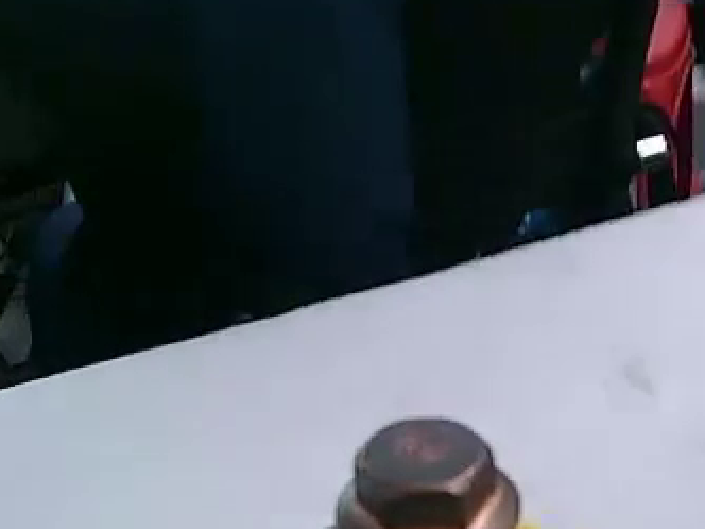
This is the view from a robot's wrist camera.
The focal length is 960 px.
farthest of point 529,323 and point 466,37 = point 466,37
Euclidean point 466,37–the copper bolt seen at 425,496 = 26 in
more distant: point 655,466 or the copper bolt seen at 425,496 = point 655,466
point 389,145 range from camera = 28 in
